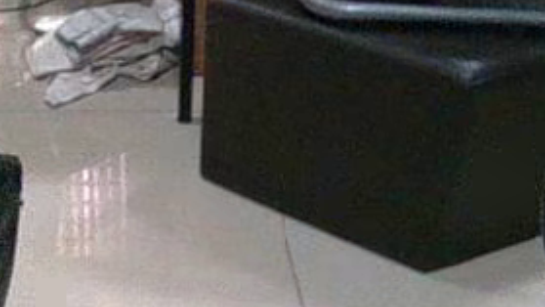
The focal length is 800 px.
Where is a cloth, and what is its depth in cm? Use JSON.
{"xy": [94, 47], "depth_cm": 146.0}
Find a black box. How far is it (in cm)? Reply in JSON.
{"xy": [477, 120], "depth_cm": 94.1}
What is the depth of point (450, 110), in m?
0.937
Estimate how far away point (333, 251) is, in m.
1.099
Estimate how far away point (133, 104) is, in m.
1.424
